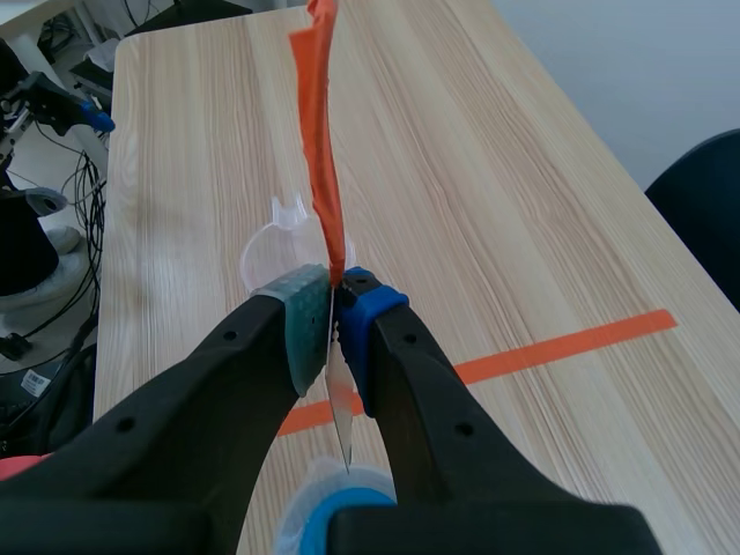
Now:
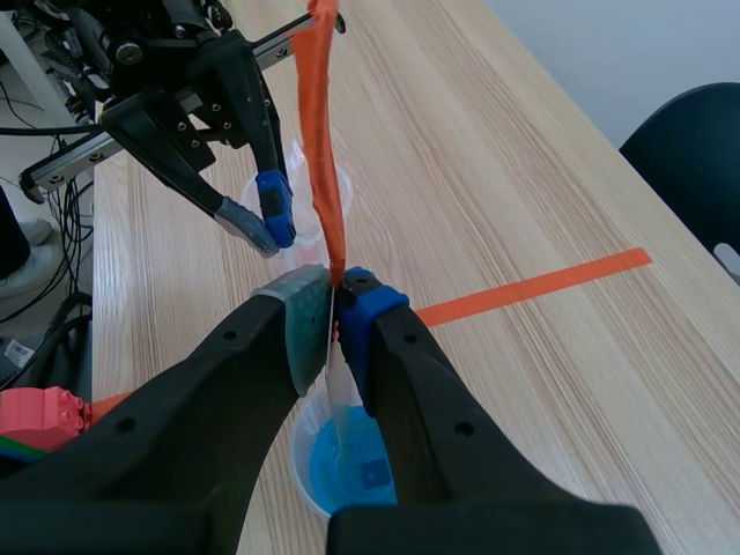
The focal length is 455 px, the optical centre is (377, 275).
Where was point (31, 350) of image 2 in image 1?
[47, 379]
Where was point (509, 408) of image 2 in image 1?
hidden
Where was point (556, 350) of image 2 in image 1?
[567, 425]
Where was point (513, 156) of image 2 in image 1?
[532, 200]
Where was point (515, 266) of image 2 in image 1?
[527, 327]
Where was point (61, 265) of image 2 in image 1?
[87, 274]
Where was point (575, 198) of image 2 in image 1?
[595, 250]
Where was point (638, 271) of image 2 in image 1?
[661, 335]
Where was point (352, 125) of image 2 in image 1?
[364, 163]
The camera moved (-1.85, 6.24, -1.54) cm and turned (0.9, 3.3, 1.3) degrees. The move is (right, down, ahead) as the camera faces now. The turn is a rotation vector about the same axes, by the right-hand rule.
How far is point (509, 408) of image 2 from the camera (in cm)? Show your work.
In image 1: hidden, so can't triangulate
Depth ≈ 37.7 cm
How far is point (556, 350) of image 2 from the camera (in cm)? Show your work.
In image 1: (567, 425)
Lens distortion: small
Corrected for the turn = (567, 425) rotated by (-0.9, -3.3, -1.3) degrees = (541, 426)
Parallax in y = 426 - 350 = 76 px
Pixels from centre = 426 - 275 = 151 px
Depth = (focal length * move down - pixels from centre * move ahead) / parallax = (455 * 6.24 - 151 * (-1.54)) / 76 = (2839.2 - (-232.54)) / 76 = 3071.74 / 76 = 40.4 cm
